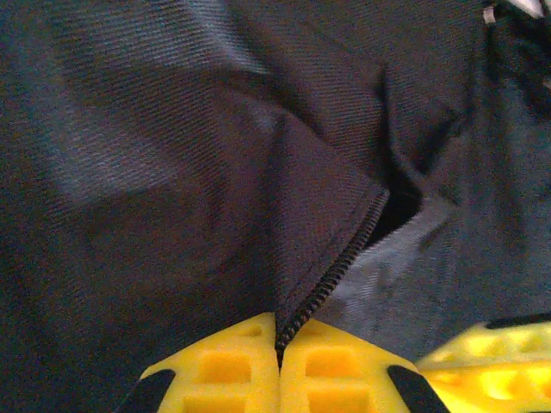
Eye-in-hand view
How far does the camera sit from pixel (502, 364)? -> About 107 millimeters
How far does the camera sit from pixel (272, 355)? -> About 69 millimeters
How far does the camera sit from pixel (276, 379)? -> About 61 millimeters
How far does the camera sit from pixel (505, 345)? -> About 117 millimeters
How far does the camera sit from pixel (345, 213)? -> About 90 millimeters
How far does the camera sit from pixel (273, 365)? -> About 65 millimeters
